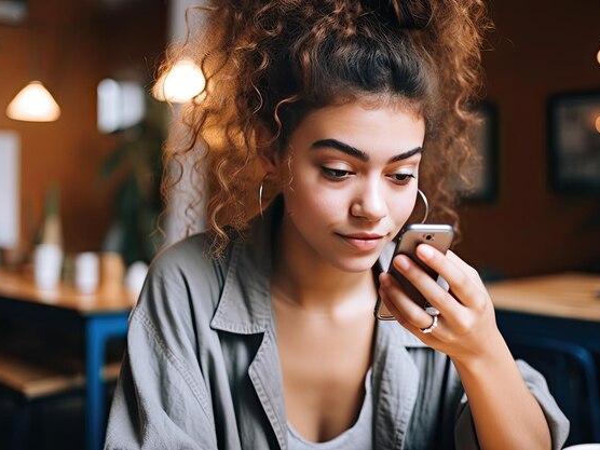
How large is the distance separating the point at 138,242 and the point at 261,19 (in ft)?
18.1

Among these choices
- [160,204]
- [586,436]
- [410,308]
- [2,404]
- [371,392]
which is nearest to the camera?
[410,308]

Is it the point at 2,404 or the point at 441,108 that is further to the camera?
the point at 2,404

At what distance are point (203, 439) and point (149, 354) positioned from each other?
0.16 meters

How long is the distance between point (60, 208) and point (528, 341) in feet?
21.1

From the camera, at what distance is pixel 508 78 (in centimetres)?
555

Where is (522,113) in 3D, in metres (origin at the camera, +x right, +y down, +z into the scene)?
(1.65, -0.82, 5.45)

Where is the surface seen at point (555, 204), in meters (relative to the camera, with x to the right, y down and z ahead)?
(1.83, -0.15, 5.26)

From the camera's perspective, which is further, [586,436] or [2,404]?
[2,404]

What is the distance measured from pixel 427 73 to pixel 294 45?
0.23 meters

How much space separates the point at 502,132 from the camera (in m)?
5.58

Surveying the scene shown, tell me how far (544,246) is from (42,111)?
3541mm

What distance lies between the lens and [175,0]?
5195 mm

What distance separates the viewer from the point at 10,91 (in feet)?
23.9

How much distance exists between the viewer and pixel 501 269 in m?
5.59

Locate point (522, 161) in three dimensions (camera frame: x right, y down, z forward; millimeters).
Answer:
(1647, -471, 5432)

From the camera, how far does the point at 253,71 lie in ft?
4.14

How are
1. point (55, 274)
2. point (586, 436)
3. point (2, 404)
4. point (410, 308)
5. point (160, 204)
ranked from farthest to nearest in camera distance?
point (160, 204)
point (2, 404)
point (55, 274)
point (586, 436)
point (410, 308)

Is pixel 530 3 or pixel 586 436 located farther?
pixel 530 3

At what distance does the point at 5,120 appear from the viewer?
728cm

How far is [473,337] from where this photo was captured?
3.35 ft

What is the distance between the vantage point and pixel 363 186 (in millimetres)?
1123

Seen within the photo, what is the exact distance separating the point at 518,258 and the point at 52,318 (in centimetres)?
353
